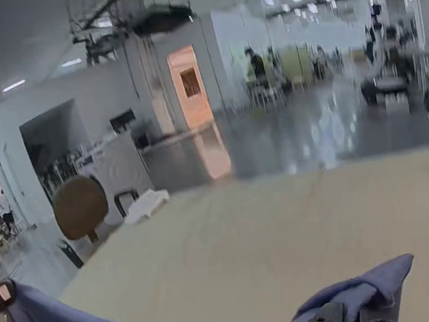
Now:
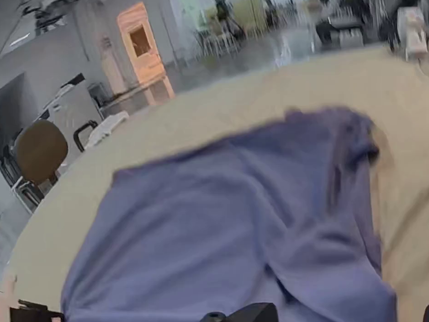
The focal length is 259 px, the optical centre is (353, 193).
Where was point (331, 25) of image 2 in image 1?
[377, 87]
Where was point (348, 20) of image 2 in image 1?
[393, 82]
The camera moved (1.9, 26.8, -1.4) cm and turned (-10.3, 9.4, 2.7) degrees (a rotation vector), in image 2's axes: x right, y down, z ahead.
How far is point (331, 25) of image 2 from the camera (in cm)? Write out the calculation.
In image 1: (377, 87)
Lens distortion: too large to triangulate
Depth ~ 334.3 cm
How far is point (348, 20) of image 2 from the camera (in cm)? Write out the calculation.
In image 1: (393, 82)
Lens distortion: too large to triangulate
Depth ~ 338.4 cm
